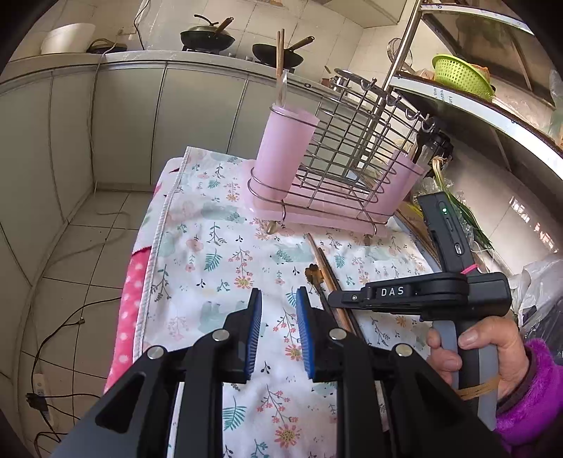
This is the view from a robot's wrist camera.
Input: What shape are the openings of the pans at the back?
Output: Round.
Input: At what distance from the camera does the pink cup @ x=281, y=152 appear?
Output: 25.3 cm.
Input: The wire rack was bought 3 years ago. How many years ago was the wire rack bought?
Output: The wire rack was bought 3 years ago.
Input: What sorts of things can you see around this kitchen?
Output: I can see frying pans, a wire rack, utensil holders, a patterned cloth, a cordless power tool, a basket and a power strip.
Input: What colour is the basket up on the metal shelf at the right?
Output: The basket on the shelf is bright green.
